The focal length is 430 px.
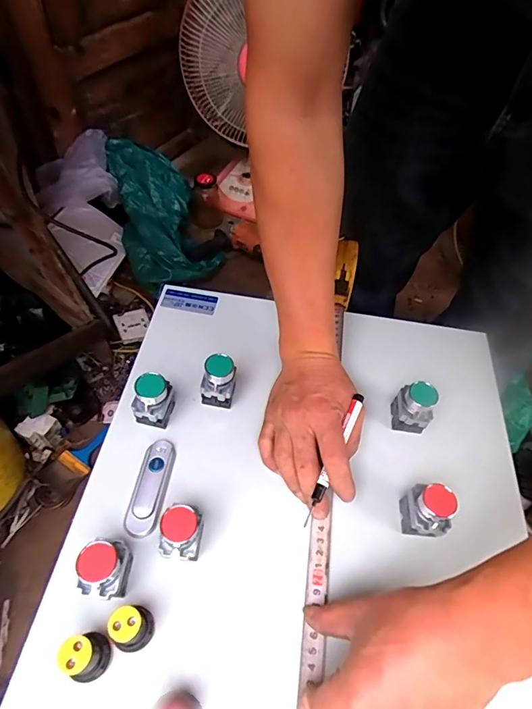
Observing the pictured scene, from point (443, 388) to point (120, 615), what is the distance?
0.387 meters

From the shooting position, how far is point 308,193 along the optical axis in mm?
373

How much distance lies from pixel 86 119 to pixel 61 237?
0.332 meters

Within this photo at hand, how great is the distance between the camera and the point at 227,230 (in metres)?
1.210

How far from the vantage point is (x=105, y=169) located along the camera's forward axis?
118.0 cm

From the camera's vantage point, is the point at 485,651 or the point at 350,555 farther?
the point at 350,555

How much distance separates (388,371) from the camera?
0.510m

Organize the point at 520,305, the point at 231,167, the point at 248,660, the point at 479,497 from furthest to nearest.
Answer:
1. the point at 231,167
2. the point at 520,305
3. the point at 479,497
4. the point at 248,660

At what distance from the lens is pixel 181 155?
1.518 meters

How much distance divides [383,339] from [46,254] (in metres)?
0.627

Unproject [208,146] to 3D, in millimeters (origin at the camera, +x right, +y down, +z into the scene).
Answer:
(-207, -754, 1571)

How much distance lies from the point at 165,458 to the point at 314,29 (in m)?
0.356

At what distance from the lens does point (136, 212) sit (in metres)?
1.174

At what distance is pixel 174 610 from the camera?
0.339 metres

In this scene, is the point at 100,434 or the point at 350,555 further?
the point at 100,434

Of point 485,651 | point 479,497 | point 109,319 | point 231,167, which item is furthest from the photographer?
point 231,167

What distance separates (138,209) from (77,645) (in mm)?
1093

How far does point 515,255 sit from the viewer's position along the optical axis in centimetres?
52.8

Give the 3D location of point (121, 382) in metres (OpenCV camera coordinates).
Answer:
(-0.362, 0.070, 1.081)

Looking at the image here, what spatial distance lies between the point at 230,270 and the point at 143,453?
2.964 feet

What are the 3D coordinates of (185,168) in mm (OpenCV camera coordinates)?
(-282, -655, 1522)

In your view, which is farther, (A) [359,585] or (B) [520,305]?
(B) [520,305]

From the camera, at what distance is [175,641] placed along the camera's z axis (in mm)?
328
